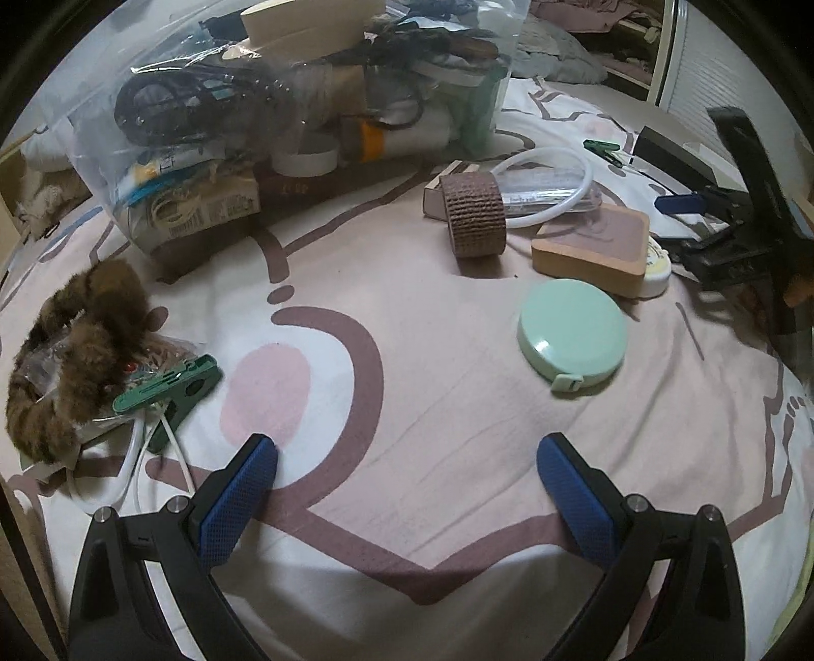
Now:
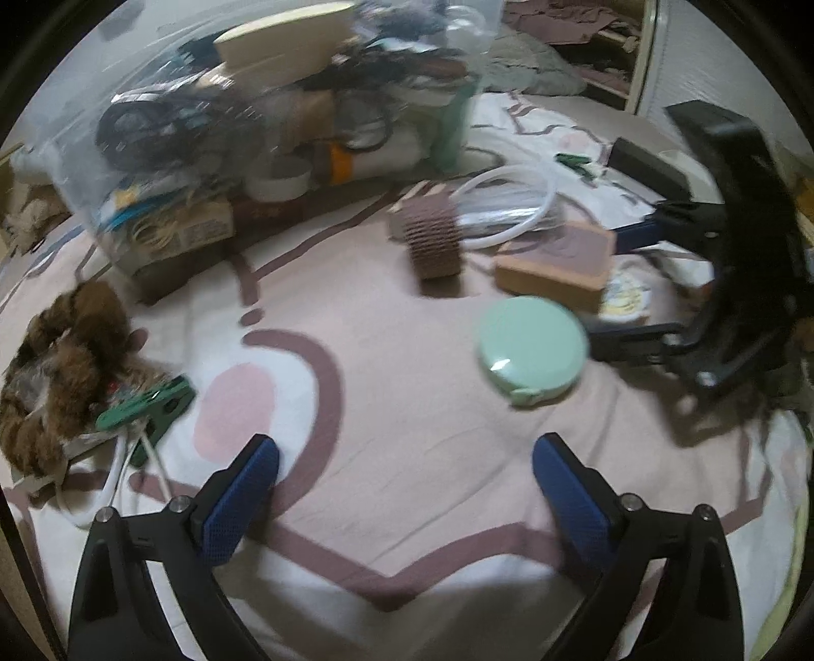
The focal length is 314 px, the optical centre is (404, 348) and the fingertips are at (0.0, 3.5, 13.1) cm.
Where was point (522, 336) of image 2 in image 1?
[563, 319]
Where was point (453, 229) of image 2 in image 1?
[499, 206]
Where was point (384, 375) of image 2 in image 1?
[423, 357]
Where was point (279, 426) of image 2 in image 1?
[314, 410]
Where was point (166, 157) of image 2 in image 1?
[189, 131]
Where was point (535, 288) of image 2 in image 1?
[573, 271]
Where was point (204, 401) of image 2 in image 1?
[231, 383]
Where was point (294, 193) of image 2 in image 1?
[323, 169]
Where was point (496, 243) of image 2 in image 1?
[535, 223]
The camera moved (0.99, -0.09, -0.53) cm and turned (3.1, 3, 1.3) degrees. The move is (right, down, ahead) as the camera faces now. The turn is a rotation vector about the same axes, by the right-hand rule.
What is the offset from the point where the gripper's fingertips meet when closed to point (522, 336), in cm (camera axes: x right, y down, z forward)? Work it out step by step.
Same point in image 1: (563, 319)
Lens distortion: too large to triangulate
Estimated depth ≈ 12.9 cm
Right of the camera ≈ 5.1 cm
Down from the camera ≈ -0.5 cm
From the fingertips = (right, down, depth) - fingertips = (5.1, -0.5, 12.9) - (0.0, 3.5, 13.1) = (5.1, -4.0, -0.2) cm
Between the fingers? no
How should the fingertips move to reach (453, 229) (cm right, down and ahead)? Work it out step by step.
Same point in image 1: (499, 206)
Lens distortion: too large to triangulate
Estimated depth ≈ 14.1 cm
Right of the camera ≈ 2.4 cm
Down from the camera ≈ -5.7 cm
From the fingertips = (right, down, depth) - fingertips = (2.4, -5.7, 14.1) - (0.0, 3.5, 13.1) = (2.4, -9.2, 1.0) cm
Between the fingers? no
